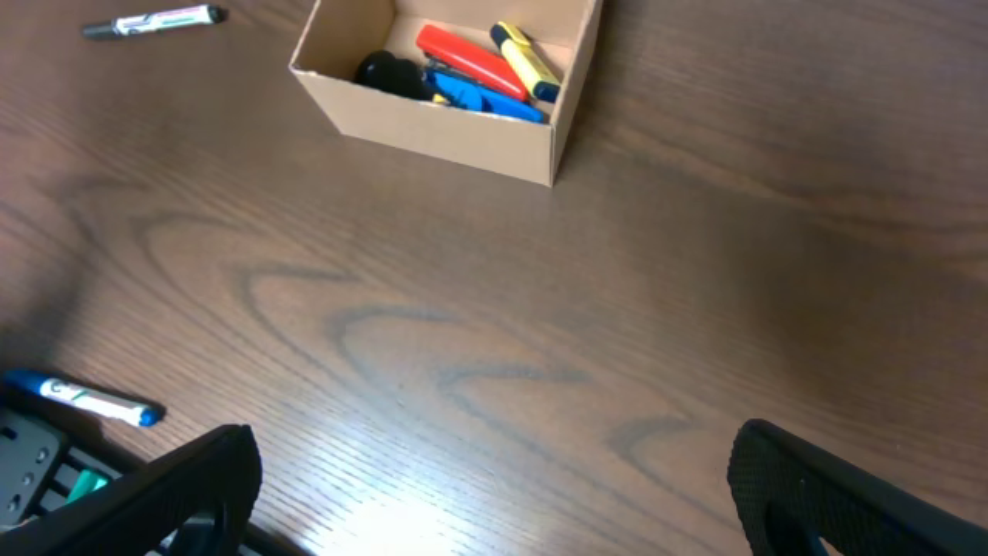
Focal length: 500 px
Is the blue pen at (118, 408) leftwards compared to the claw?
yes
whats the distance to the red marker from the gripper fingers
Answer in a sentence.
Right now, the red marker is 37.9 cm from the gripper tips.
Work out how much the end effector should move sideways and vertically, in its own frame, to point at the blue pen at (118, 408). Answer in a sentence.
To center the blue pen at (118, 408) on the tool axis, the gripper moves 29.4 cm left and 18.6 cm down.
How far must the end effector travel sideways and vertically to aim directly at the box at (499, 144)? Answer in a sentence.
The sideways and vertical offset from the gripper's axis to the box is 0.5 cm right and 0.8 cm up.
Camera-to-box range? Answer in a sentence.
Measured from the camera, the box is 36.0 cm away.
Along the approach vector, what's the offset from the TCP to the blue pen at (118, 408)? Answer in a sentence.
For the fingertips to be even with the blue pen at (118, 408), the arm must advance 23.8 cm.
